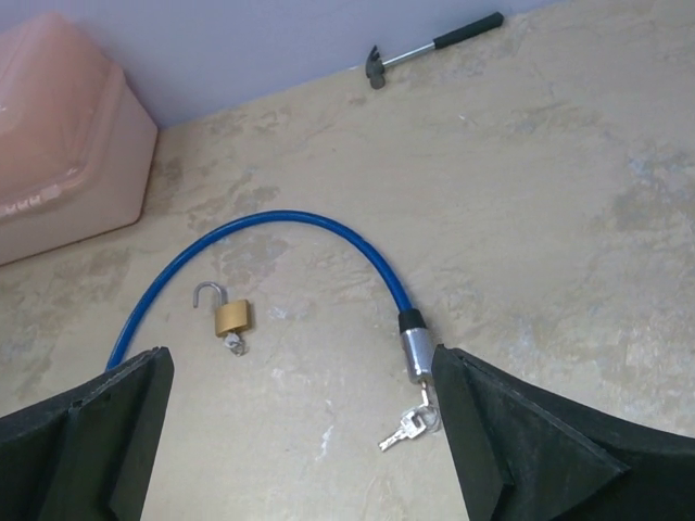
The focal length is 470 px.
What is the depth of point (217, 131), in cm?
66.9
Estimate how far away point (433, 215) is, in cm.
45.9
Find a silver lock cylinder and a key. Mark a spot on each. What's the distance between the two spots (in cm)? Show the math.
Silver lock cylinder: pixel (417, 342), depth ≈ 37.6 cm
Key: pixel (411, 428), depth ≈ 36.8 cm
Difference across the image ≈ 6.6 cm
Depth difference = 37.6 − 36.8 = 0.8 cm
Distance = √(difference across the image² + depth difference²) = √(6.6² + 0.8²) = 6.6 cm
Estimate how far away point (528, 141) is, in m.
0.458
